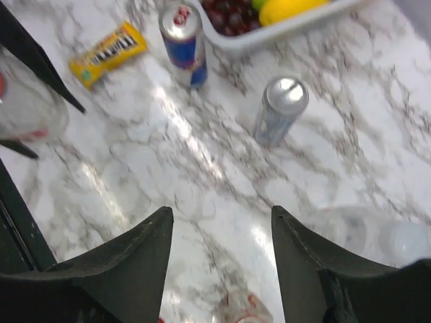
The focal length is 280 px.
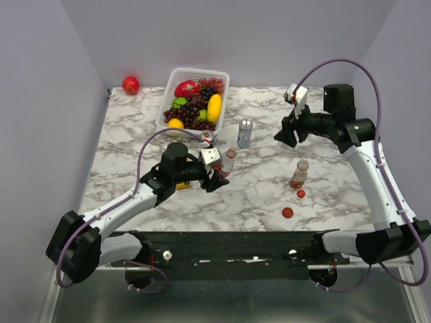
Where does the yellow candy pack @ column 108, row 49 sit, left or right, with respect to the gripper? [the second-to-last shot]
Left

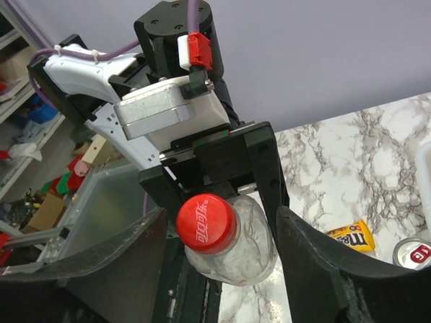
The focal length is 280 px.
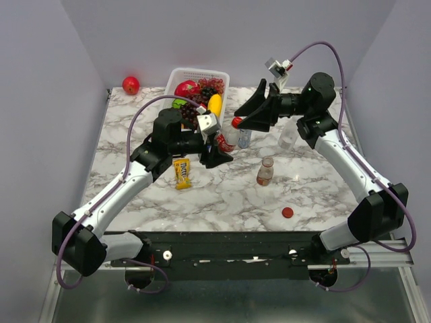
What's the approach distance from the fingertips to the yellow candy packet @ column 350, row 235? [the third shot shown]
155mm

